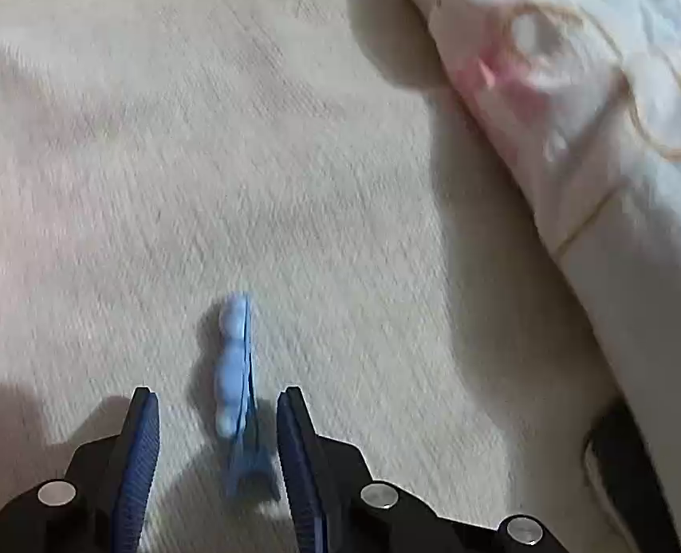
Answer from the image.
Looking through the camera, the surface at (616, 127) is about 11.3 cm away.
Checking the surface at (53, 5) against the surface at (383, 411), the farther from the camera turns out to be the surface at (53, 5).
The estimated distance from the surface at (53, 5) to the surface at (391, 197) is 16.4 cm.
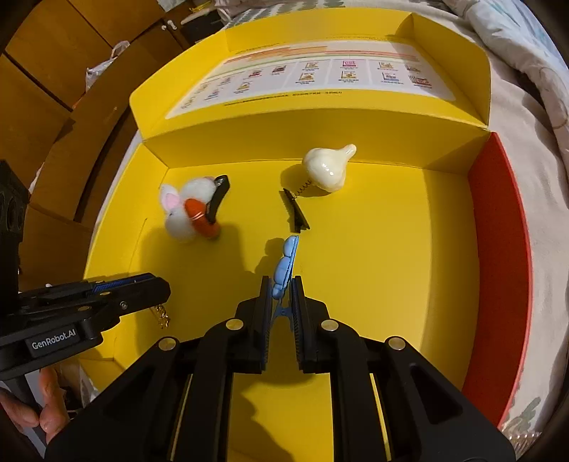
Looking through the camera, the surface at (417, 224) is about 12.9 cm away.
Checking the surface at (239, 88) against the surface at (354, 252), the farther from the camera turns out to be the surface at (239, 88).
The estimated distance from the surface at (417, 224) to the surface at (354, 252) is 4.9 cm.
